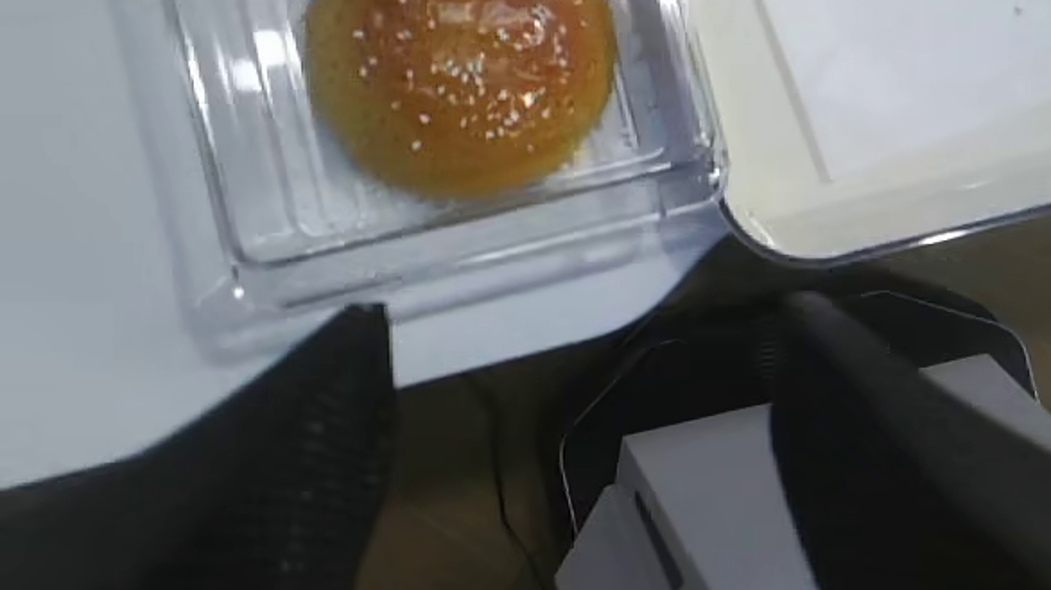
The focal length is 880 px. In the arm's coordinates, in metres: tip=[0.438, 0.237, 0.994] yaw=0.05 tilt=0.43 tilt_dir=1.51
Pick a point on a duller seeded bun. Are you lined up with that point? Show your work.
Duller seeded bun: at (460, 47)
Where the gripper would land: (550, 304)
Gap right in the picture ≈ -0.024 m
Gap up in the picture ≈ 0.069 m
Picture right, in the arm's axes = (cos(yaw), sin(yaw)) = (cos(0.05), sin(0.05)) = (0.999, 0.050)
Picture up, in the arm's axes = (-sin(yaw), cos(yaw)) = (-0.050, 0.999)
Move = gap right · picture right + gap up · picture up = -0.024 · (0.999, 0.050) + 0.069 · (-0.050, 0.999) = (-0.027, 0.068) m
Target = tip + move = (0.438, 0.237) + (-0.027, 0.068) = (0.411, 0.305) m
Distance to move = √((-0.027)² + 0.068²) = 0.073 m
Lined up (within 0.02 m)? 0.073 ≥ 0.02, so no
